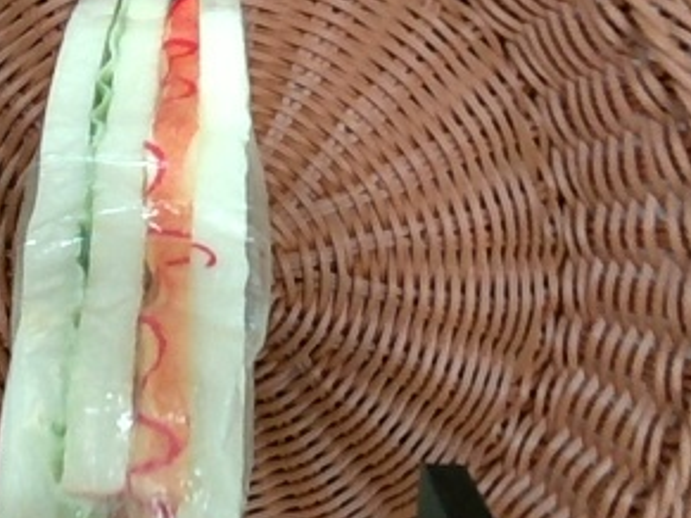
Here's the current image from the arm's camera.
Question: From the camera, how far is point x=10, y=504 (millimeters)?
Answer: 170 mm

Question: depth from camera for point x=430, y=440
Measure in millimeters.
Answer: 301 mm

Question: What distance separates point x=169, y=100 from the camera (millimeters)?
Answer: 219 mm

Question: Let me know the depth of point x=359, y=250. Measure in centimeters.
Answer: 28.1 cm

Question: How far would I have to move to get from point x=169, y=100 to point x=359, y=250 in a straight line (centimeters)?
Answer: 8.5 cm

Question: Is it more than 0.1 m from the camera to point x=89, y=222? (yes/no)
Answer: yes

